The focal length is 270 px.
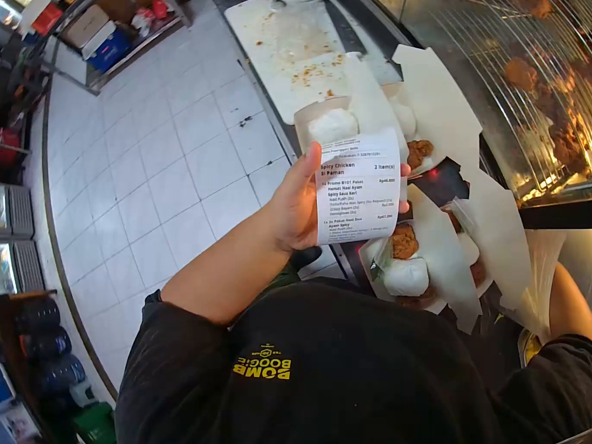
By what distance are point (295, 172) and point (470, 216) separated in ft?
1.303

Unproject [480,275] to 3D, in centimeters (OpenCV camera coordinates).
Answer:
(36.7, 10.8, 43.1)

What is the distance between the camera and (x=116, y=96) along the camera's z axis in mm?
1554

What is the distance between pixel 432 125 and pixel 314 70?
279 millimetres

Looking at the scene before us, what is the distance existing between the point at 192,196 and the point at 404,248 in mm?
1223

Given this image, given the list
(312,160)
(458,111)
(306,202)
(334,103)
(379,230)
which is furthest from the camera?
(334,103)

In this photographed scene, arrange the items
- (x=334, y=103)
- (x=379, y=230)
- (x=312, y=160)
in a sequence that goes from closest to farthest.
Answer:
1. (x=312, y=160)
2. (x=379, y=230)
3. (x=334, y=103)

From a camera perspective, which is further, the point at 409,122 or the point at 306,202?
the point at 409,122

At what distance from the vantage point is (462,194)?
47.0 cm

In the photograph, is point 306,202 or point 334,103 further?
point 334,103

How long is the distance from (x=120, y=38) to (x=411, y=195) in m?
2.110

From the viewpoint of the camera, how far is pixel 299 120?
1.600 ft

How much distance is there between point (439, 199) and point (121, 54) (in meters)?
2.215

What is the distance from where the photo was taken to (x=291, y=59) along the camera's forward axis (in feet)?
1.715

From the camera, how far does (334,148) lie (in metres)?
0.238

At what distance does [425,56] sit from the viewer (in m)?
0.349

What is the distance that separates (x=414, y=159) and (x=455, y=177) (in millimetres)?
104

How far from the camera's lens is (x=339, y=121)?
0.458 m

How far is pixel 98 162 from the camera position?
149.9cm

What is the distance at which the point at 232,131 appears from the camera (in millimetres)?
1370

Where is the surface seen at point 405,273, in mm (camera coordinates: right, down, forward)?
(192, 92, 432)

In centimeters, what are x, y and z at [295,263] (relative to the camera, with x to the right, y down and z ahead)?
(-0.3, 18.0, 114.6)

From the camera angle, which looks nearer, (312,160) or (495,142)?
(312,160)
